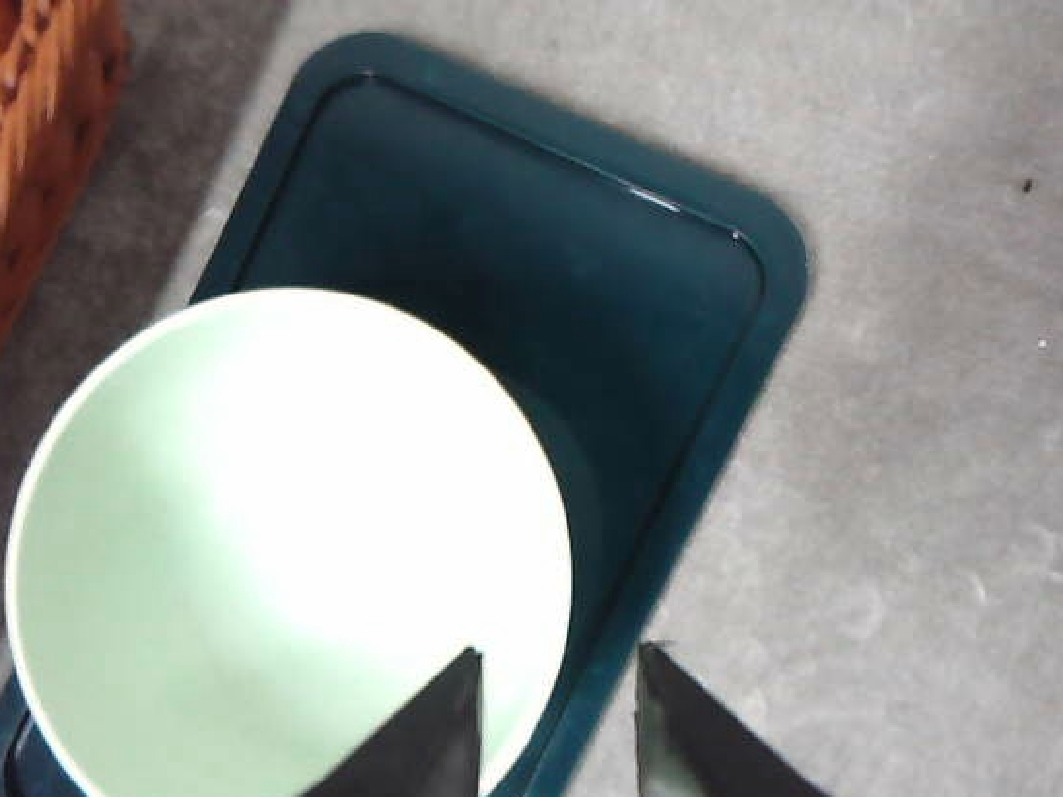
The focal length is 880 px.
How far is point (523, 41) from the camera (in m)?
0.257
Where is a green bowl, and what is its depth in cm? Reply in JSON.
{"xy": [288, 504], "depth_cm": 24.5}
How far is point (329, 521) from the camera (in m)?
0.249
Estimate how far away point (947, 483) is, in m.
0.242
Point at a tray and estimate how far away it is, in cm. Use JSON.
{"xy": [624, 282], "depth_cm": 24.9}
